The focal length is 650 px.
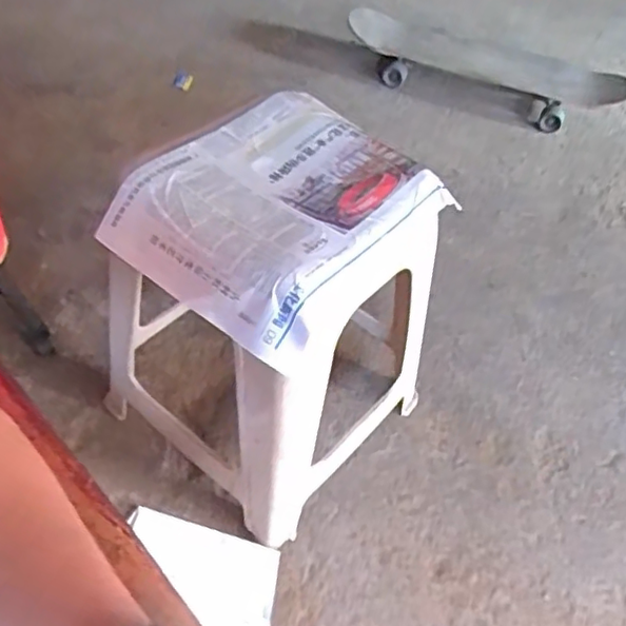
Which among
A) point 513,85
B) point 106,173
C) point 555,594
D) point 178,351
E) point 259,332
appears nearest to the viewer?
point 259,332

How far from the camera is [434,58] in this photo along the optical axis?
168.5cm

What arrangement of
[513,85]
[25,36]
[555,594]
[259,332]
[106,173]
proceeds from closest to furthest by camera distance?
[259,332] → [555,594] → [106,173] → [513,85] → [25,36]

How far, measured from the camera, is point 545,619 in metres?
0.87

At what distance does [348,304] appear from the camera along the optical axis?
2.235 ft

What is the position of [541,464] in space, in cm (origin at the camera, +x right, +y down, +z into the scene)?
(36.3, 24.0, 102.5)

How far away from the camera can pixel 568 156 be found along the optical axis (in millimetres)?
1561

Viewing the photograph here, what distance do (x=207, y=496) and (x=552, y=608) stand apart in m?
0.51

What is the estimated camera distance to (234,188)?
2.345 feet

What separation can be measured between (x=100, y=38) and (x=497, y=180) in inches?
49.27

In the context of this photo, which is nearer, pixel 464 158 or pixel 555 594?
pixel 555 594

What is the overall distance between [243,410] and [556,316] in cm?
72.0

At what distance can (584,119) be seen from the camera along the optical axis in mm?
1700

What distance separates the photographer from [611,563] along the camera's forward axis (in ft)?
3.02

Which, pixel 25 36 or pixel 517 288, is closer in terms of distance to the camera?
pixel 517 288

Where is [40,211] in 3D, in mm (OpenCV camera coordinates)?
(-560, -209, 1326)

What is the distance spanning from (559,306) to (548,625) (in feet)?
1.94

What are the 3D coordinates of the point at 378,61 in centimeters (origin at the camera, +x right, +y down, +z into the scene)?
(17.7, -67.6, 173.5)

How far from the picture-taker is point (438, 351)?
3.815 feet

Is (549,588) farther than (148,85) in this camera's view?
No

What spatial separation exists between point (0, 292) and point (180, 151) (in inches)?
20.76

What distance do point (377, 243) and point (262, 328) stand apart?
16.0cm

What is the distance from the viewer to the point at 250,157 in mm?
747
